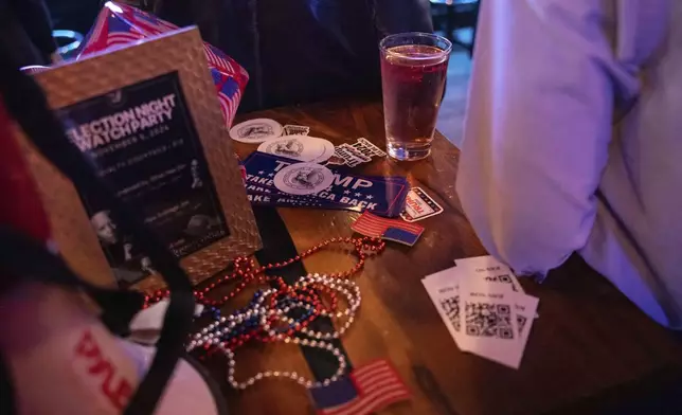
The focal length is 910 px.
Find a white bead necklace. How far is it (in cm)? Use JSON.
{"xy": [280, 337], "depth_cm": 85.9}
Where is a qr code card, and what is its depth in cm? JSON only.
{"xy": [494, 321], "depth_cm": 86.8}
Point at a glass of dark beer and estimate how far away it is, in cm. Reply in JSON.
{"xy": [412, 91], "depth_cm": 109.2}
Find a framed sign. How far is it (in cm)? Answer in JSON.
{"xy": [145, 161], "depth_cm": 86.4}
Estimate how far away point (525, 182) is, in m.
0.86
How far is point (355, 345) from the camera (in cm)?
85.1
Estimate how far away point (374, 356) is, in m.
0.84
